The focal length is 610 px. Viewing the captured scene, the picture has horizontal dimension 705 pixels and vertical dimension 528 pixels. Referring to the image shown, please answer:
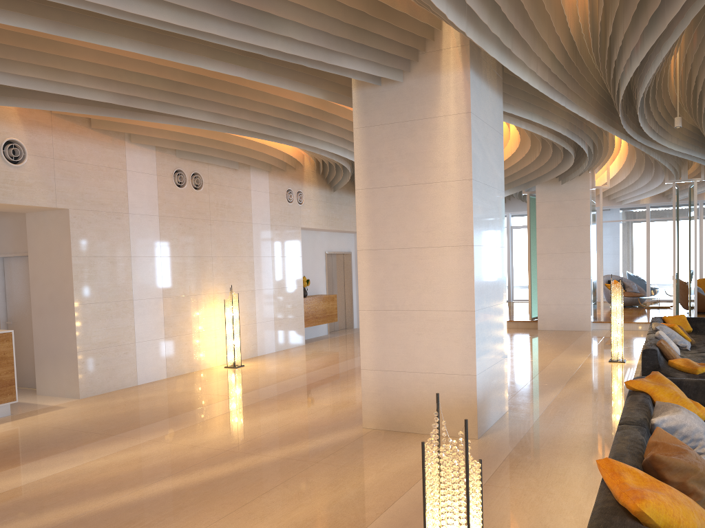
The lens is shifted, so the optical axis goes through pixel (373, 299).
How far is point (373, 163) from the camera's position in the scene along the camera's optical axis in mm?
6203

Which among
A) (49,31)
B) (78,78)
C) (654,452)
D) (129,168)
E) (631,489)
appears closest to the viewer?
(631,489)

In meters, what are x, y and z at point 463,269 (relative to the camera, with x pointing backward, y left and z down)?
(-5.86, -0.86, -0.29)

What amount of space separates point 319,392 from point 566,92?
4.89 metres

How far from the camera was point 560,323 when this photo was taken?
14.8 metres

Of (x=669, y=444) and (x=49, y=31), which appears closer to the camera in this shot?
(x=669, y=444)

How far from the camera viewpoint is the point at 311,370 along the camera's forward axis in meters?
10.1

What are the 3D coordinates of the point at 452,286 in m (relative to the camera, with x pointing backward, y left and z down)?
(-5.92, -0.77, -0.12)

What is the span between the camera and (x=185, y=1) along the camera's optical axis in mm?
4318

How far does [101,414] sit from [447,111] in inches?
211

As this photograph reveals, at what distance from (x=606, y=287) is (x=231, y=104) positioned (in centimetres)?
1457

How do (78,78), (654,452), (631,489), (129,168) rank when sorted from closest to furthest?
(631,489) < (654,452) < (78,78) < (129,168)

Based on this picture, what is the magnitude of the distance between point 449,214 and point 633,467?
331cm

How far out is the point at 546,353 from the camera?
441 inches

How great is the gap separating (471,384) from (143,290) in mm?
5770

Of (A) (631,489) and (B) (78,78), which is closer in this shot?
(A) (631,489)

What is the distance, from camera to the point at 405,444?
582 centimetres

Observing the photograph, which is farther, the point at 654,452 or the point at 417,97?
the point at 417,97

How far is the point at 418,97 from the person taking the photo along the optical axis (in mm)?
5950

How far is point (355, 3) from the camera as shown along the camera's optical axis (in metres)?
5.02

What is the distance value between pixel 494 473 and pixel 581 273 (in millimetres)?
10567

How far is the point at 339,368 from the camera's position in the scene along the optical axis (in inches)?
406

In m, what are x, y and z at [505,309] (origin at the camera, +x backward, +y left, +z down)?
(-6.92, -1.50, 0.12)
